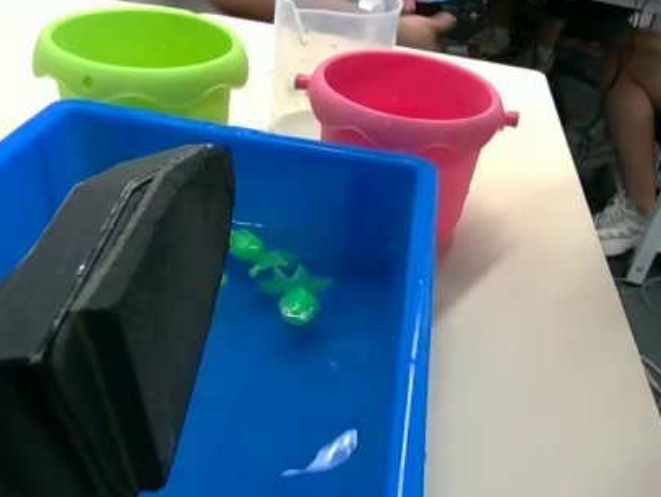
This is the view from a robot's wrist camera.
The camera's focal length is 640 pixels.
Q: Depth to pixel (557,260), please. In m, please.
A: approx. 0.387 m
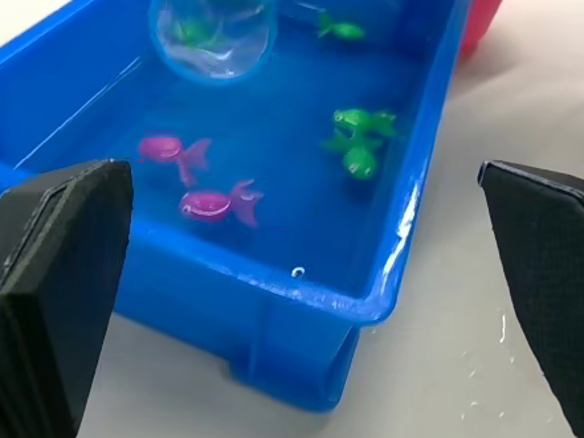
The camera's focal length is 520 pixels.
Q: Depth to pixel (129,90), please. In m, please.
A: approx. 0.288 m
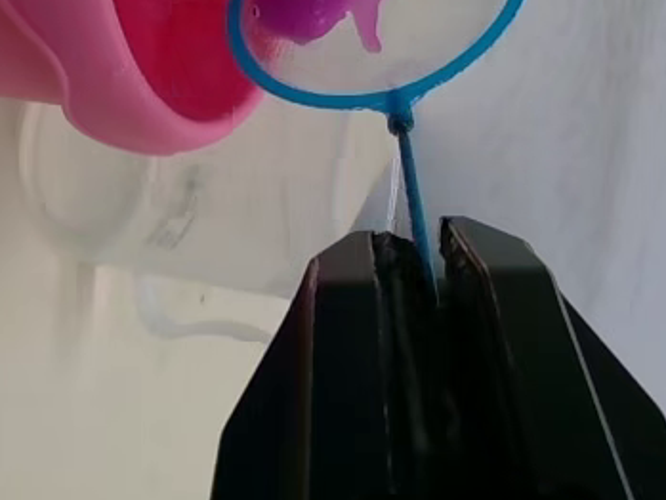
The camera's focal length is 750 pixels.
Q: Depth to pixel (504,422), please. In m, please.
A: approx. 0.061 m
